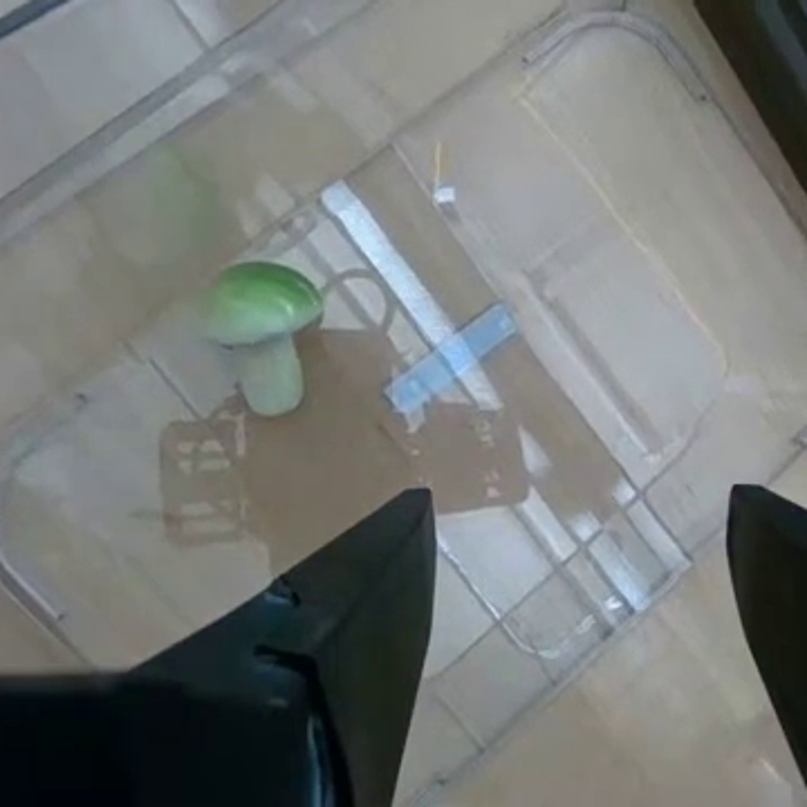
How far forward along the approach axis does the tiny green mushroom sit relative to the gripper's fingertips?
6.5 cm from the fingertips.
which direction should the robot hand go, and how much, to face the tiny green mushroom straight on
Shift it 6.3 cm to the left and 2.0 cm up.
